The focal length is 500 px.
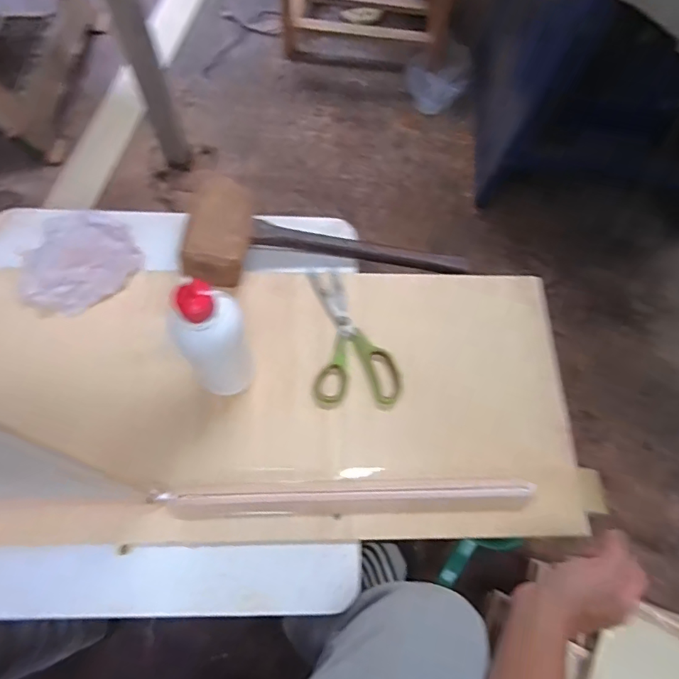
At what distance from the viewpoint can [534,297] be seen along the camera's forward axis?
26.16 inches

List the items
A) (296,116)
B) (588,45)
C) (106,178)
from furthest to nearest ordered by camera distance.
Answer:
(296,116) → (106,178) → (588,45)

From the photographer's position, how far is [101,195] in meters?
1.278

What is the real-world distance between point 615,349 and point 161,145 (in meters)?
1.227

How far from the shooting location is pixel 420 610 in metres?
0.437

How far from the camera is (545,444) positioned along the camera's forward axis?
576mm

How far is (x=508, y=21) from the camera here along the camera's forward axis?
1343 mm

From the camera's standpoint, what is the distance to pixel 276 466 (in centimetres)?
57.4

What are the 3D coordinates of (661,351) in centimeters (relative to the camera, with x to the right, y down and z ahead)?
(79.6, 2.9, 121.2)

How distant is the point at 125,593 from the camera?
1.707 ft

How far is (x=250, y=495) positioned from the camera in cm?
56.2

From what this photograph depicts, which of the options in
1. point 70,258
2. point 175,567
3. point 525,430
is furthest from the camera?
point 70,258

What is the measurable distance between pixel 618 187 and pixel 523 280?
654 mm

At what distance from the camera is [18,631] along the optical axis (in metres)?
0.671

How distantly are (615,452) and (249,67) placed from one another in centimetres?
144.1

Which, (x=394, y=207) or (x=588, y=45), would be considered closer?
(x=588, y=45)

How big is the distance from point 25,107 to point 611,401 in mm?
1584

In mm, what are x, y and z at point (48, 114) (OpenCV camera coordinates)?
(-751, -581, 1307)

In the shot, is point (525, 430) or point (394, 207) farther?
point (394, 207)

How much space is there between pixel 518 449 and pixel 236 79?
1372 millimetres

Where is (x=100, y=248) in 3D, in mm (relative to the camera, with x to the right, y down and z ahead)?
(-321, -121, 676)

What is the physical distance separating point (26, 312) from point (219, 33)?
4.278 ft

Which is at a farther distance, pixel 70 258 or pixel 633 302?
pixel 633 302
